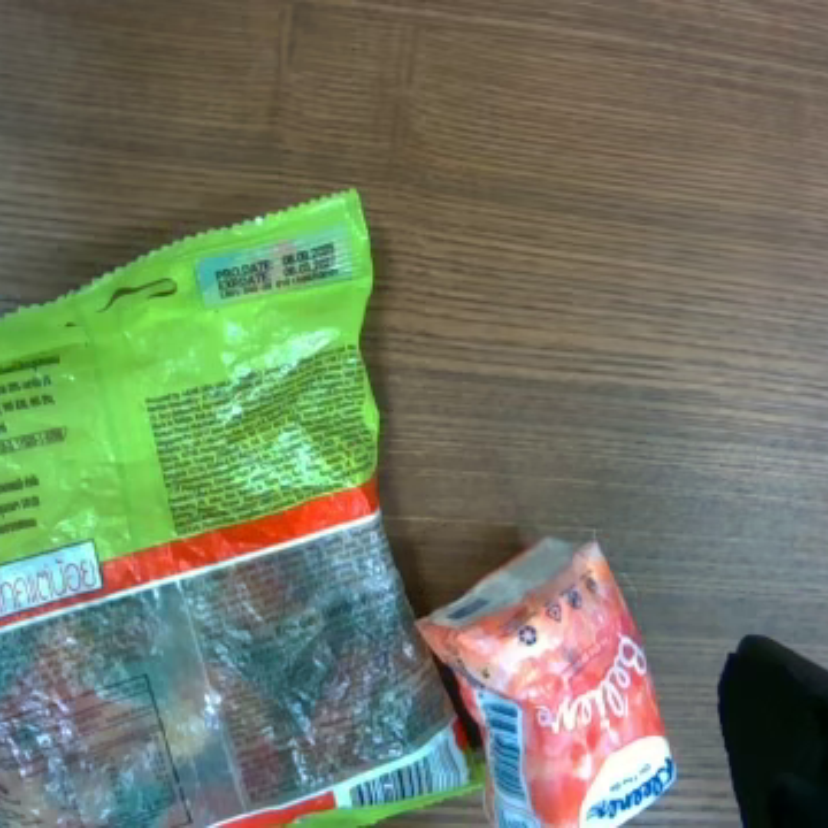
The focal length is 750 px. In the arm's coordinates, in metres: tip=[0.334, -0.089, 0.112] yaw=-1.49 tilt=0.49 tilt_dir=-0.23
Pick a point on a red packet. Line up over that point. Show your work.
Red packet: pixel (539, 642)
Spot straight below the gripper: (289, 552)
Gap right in the image ≈ 0.062 m
Gap up in the image ≈ -0.021 m
Image right, in the arm's axes = (cos(yaw), sin(yaw)) = (cos(-1.49), sin(-1.49)) = (0.081, -0.997)
Image up, in the arm's axes = (-sin(yaw), cos(yaw)) = (0.997, 0.081)
Move = gap right * image right + gap up * image up = 0.062 * (0.081, -0.997) + (-0.021) * (0.997, 0.081) = (-0.016, -0.064) m
New position = tip + move = (0.334, -0.089) + (-0.016, -0.064) = (0.318, -0.153) m
Distance to move = sqrt((-0.016)^2 + (-0.064)^2) = 0.066 m
Lined up before the move (within 0.02 m)? 0.066 >= 0.02, so no
